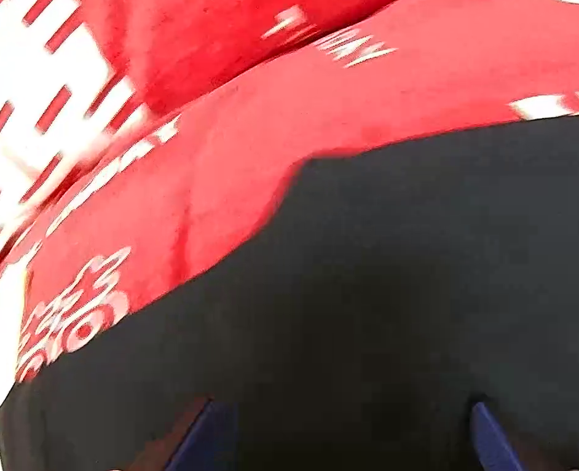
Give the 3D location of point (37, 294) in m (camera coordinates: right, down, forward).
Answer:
(-0.243, 0.043, 0.303)

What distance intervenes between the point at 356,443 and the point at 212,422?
44 mm

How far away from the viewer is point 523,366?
9.1 centimetres

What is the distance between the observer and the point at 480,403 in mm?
88

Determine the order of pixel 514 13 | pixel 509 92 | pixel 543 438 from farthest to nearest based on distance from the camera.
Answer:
pixel 514 13
pixel 509 92
pixel 543 438

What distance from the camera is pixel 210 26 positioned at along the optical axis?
1.150 feet

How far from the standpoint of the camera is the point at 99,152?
1.443 ft

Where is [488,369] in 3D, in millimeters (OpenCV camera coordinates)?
(57, 38, 94)

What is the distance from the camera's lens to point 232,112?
314mm

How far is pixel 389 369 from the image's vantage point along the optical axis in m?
0.109

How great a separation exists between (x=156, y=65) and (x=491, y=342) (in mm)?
413

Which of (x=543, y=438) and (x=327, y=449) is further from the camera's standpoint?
(x=327, y=449)

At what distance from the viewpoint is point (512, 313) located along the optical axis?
10.3 centimetres

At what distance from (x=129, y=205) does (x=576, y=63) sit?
35.4cm

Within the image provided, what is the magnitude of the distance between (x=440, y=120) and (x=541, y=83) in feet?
0.214

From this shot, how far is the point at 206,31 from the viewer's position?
0.355 metres

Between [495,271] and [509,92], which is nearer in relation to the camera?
[495,271]

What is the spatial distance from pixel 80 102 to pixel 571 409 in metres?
0.503

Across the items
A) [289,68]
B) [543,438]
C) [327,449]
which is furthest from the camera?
[289,68]

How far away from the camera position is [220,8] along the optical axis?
33.7cm

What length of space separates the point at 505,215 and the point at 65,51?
0.459 metres

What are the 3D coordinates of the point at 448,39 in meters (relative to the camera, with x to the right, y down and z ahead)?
(0.107, -0.148, 0.233)

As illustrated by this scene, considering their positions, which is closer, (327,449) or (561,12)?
(327,449)
